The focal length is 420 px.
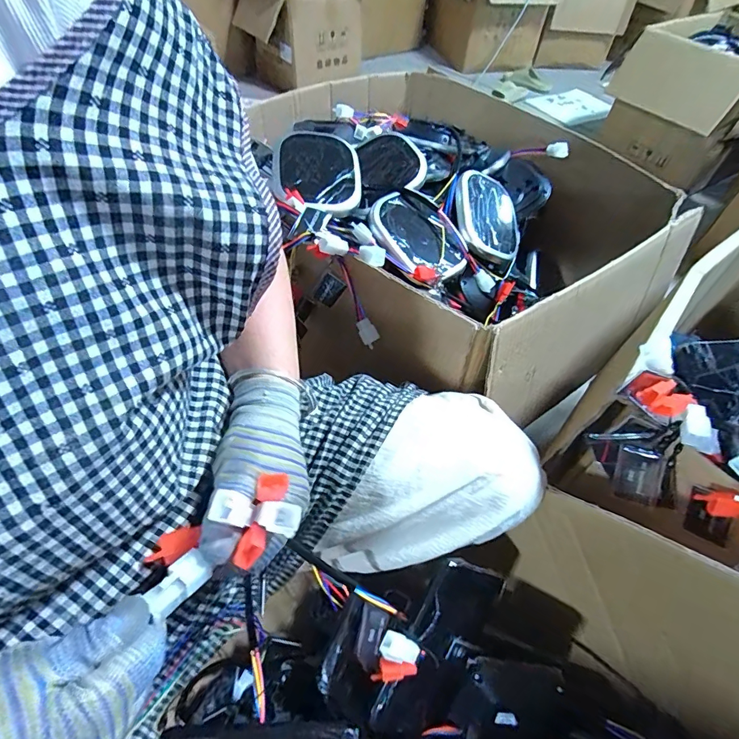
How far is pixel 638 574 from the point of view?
0.353m

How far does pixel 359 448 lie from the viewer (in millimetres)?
395

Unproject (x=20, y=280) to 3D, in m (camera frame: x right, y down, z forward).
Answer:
(-0.136, -0.035, 0.164)

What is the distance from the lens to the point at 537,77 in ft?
7.618

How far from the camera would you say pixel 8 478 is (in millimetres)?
178

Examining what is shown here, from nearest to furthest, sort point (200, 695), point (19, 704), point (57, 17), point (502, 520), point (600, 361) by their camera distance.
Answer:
point (57, 17), point (19, 704), point (502, 520), point (200, 695), point (600, 361)

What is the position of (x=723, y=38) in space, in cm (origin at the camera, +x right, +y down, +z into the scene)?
(120.7, -112.8, 143.6)

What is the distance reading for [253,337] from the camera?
0.354 m

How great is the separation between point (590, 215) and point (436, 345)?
0.471m

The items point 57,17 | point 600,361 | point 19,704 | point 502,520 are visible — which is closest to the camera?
point 57,17

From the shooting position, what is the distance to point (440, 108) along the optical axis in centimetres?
93.3

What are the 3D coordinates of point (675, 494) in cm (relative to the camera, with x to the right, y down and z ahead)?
(26.7, 10.9, 36.8)

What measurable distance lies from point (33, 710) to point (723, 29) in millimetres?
2346

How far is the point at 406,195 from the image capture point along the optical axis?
58.7 cm

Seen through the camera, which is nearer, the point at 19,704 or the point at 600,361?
the point at 19,704

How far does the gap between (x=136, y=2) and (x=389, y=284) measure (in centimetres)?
31.9

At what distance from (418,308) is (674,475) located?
0.911 feet

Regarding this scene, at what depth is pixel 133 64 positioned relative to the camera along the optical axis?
18.3 cm

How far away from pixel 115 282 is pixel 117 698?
0.190m

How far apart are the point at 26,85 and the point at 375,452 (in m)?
0.328

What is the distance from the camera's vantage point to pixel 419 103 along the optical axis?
96.0 cm

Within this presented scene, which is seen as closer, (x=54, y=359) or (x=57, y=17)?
(x=57, y=17)

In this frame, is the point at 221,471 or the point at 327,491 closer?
the point at 221,471
